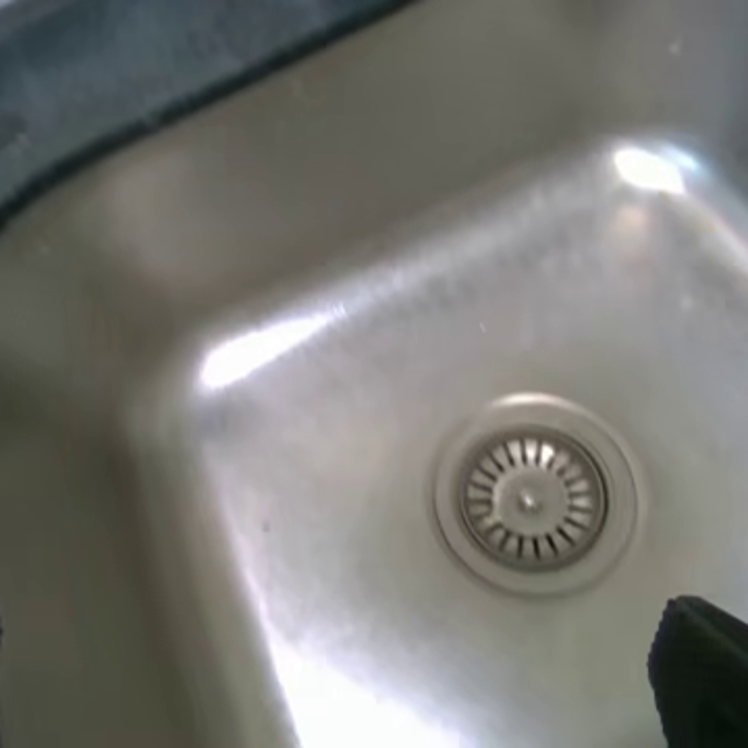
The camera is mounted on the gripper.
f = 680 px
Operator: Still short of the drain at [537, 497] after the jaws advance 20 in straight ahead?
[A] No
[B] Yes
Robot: [A]
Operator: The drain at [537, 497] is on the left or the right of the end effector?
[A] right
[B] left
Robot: [A]
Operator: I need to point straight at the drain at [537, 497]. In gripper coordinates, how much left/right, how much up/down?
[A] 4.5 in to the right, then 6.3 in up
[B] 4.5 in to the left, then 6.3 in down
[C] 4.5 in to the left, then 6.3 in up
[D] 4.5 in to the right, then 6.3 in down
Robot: [D]
